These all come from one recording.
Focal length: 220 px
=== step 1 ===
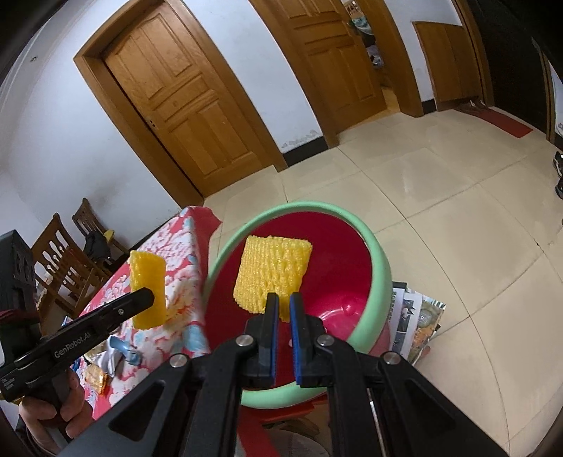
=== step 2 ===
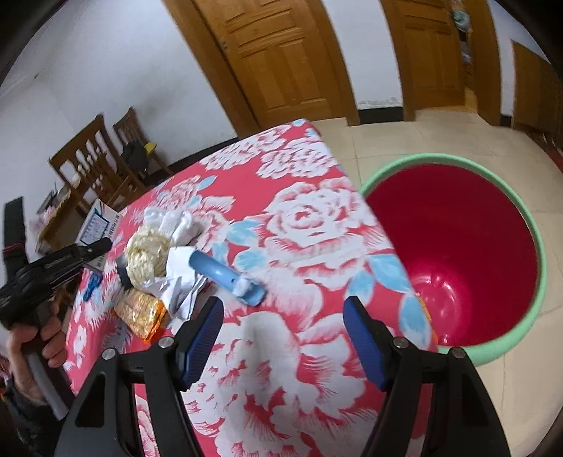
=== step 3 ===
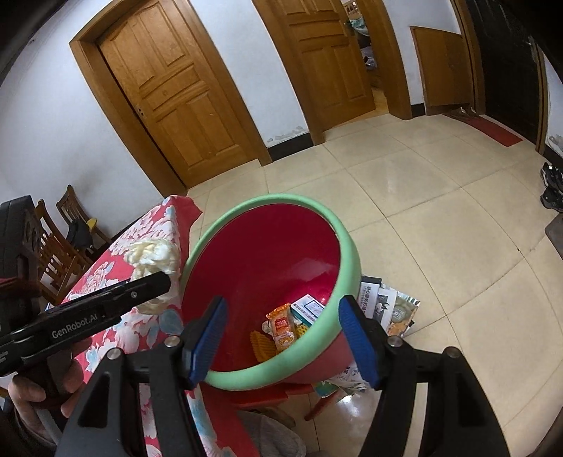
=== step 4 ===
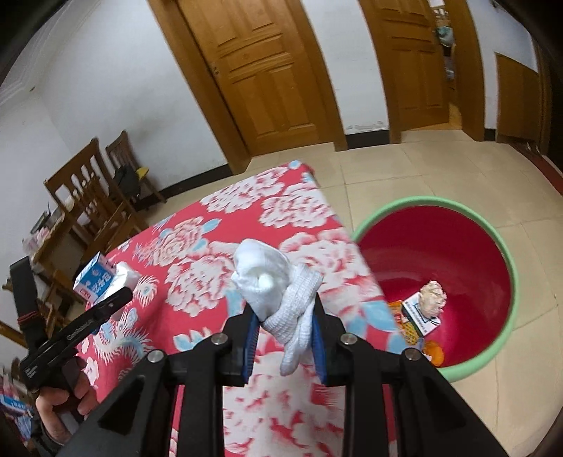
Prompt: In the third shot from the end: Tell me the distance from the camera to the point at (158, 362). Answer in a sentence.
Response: Its depth is about 6.1 cm.

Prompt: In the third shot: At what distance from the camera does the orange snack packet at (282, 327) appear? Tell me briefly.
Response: Approximately 38.0 cm.

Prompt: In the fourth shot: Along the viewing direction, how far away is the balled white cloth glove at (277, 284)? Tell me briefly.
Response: Estimated at 10.4 cm.

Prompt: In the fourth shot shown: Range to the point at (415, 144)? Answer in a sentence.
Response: It's roughly 130.2 cm from the lens.

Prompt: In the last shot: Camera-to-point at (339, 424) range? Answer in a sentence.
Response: It's 11.6 cm away.

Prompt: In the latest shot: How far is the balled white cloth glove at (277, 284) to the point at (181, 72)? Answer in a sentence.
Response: That's roughly 180.7 cm.

